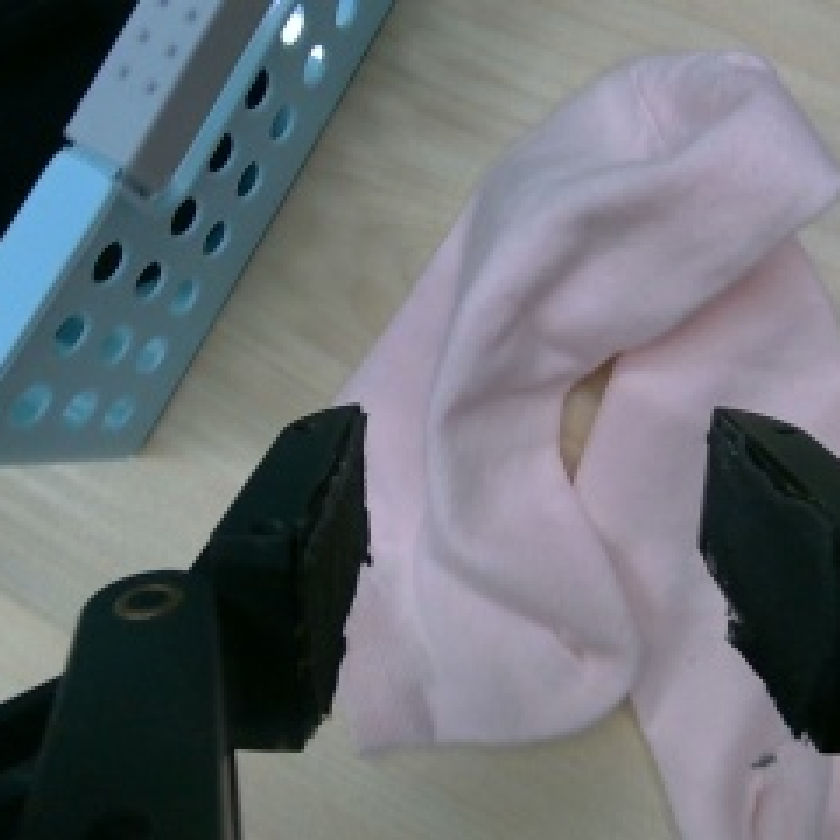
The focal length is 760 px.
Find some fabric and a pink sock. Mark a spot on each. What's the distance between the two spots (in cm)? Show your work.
Fabric: at (540, 603), depth ~ 17.3 cm
Pink sock: at (670, 173), depth ~ 15.6 cm
Gap across the image ~ 9.6 cm
Depth gap = 17.3 - 15.6 = 1.7 cm
Total distance = sqrt(gap across the image**2 + depth gap**2) = sqrt(9.6**2 + 1.7**2) = 9.7 cm
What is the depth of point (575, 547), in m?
0.174
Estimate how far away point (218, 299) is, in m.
0.184
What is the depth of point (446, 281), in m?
0.184
